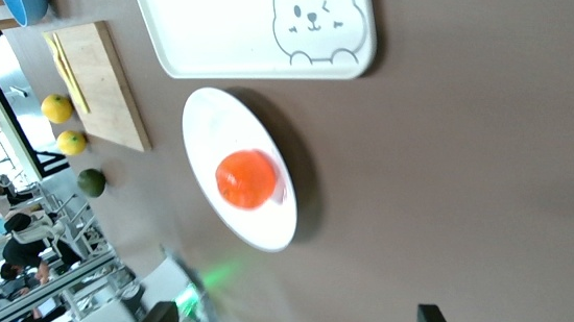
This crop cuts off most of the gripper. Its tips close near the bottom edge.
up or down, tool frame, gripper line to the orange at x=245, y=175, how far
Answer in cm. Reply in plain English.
That's 1.4 cm up, gripper frame.
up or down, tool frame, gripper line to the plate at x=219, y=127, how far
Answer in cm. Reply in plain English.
That's 6.7 cm up, gripper frame.
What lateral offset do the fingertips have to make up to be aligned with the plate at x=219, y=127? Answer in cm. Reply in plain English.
Roughly 12.9 cm left.
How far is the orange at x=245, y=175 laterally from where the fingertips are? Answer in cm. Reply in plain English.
8.2 cm left, more or less.
